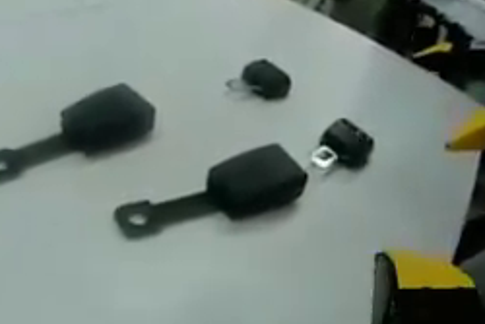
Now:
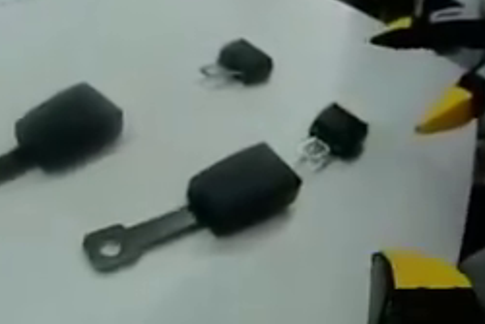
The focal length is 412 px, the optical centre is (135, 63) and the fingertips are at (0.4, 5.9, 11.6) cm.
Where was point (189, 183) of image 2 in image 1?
[209, 172]
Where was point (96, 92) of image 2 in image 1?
[133, 91]
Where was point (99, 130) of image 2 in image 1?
[133, 125]
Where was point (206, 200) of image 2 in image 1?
[224, 189]
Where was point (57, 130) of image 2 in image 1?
[96, 121]
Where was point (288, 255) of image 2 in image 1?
[296, 240]
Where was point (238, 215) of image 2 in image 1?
[251, 203]
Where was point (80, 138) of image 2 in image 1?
[116, 130]
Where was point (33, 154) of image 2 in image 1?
[75, 140]
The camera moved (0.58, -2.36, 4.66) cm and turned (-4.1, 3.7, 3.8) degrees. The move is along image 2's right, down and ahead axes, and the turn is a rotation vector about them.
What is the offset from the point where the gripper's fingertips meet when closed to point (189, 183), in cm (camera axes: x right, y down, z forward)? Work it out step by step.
In image 1: (209, 172)
Lens distortion: small
With the camera's turn undone = (209, 172) rotated by (4.1, -3.7, -3.8) degrees = (187, 136)
Parallax in y = 136 - 183 = -47 px
Pixels from centre = 136 - 63 = 73 px
Depth = (focal length * move down - pixels from centre * move ahead) / parallax = (412 * (-2.36) - 73 * 4.66) / (-47) = (-972.32 - 340.18) / (-47) = -1312.5 / (-47) = 27.9 cm
Right of the camera ~ 3.8 cm
Down from the camera ~ 8.4 cm
Offset = (right, down, depth) - fingertips = (3.8, 8.4, 27.9) - (0.4, 5.9, 11.6) = (3.4, 2.5, 16.3) cm
Between the fingers? no
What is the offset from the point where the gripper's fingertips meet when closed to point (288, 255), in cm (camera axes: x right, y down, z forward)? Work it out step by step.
In image 1: (296, 240)
Lens distortion: significant, but it mostly cancels in the depth
With the camera's turn undone = (296, 240) rotated by (4.1, -3.7, -3.8) degrees = (272, 193)
Parallax in y = 193 - 255 = -62 px
Pixels from centre = 193 - 63 = 130 px
Depth = (focal length * move down - pixels from centre * move ahead) / parallax = (412 * (-2.36) - 130 * 4.66) / (-62) = (-972.32 - 605.8) / (-62) = -1578.12 / (-62) = 25.5 cm
Right of the camera ~ 10.8 cm
Down from the camera ~ 13.5 cm
Offset = (right, down, depth) - fingertips = (10.8, 13.5, 25.5) - (0.4, 5.9, 11.6) = (10.4, 7.6, 13.9) cm
Between the fingers? no
